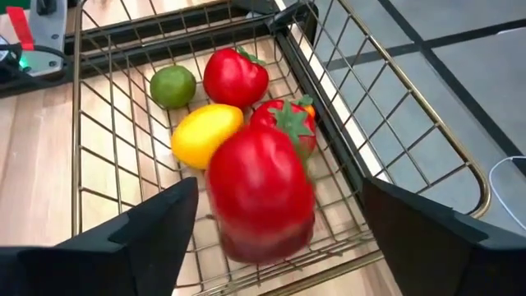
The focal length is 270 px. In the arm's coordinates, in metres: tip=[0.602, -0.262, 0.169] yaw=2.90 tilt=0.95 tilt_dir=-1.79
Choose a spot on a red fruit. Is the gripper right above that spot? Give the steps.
Red fruit: at (262, 193)
Spot straight below the gripper: (280, 248)
Offset right in the image ≈ -0.013 m
Offset up in the image ≈ 0.026 m
Image right, in the arm's axes = (cos(yaw), sin(yaw)) = (cos(2.90), sin(2.90)) = (-0.971, 0.239)
Image up, in the arm's axes = (-sin(yaw), cos(yaw)) = (-0.239, -0.971)
Move = offset right × image right + offset up × image up = -0.013 × (-0.971, 0.239) + 0.026 × (-0.239, -0.971) = (0.006, -0.028) m
Goal = tip + move = (0.602, -0.262) + (0.006, -0.028) = (0.608, -0.290) m
Length of the move = √(0.006² + (-0.028)²) = 0.029 m
Lined up (within 0.02 m)? 0.029 ≥ 0.02, so no
